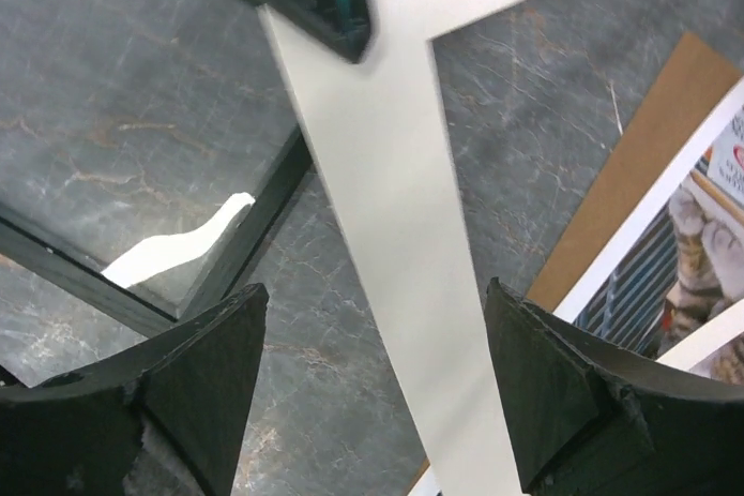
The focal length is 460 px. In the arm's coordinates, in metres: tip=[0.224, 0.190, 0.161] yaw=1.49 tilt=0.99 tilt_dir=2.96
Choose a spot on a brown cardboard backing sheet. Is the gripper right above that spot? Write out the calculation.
Brown cardboard backing sheet: at (698, 75)
Where the gripper would land: (341, 289)
Error right in the picture ≈ 0.272 m
Error up in the picture ≈ 0.162 m
Picture right, in the arm's axes = (cos(yaw), sin(yaw)) = (cos(1.49), sin(1.49)) = (0.081, 0.997)
Picture up, in the arm's axes = (-sin(yaw), cos(yaw)) = (-0.997, 0.081)
Move = error right × picture right + error up × picture up = 0.272 × (0.081, 0.997) + 0.162 × (-0.997, 0.081) = (-0.139, 0.284) m
New position = tip + move = (0.224, 0.190) + (-0.139, 0.284) = (0.085, 0.474) m
Distance to move = √((-0.139)² + 0.284²) = 0.316 m
Lined up (within 0.02 m)? 0.316 ≥ 0.02, so no
